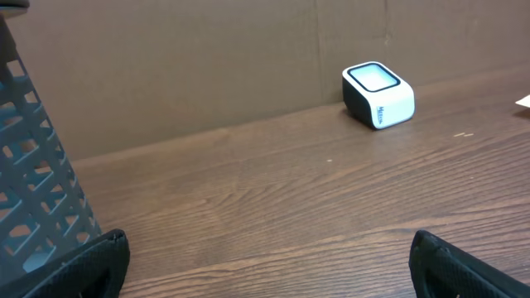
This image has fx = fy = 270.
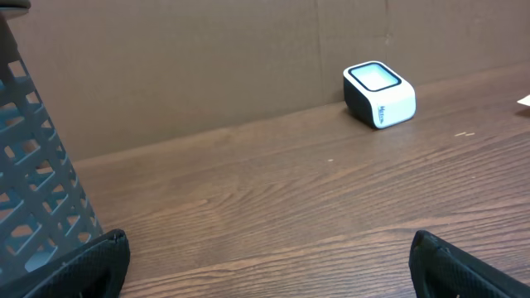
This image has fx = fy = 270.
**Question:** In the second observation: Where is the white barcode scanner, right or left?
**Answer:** Right

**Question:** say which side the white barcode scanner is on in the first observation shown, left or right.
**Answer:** Right

